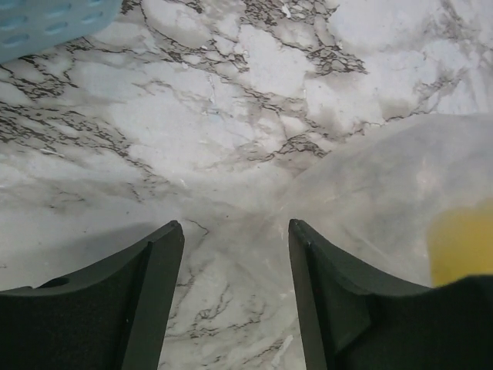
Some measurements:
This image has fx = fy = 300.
The axial distance from the jaws to the light-blue basket at (35, 26) is 3 centimetres.
The left-right offset of the light-blue basket at (35, 26) with respect to the end effector is 7 centimetres to the left.
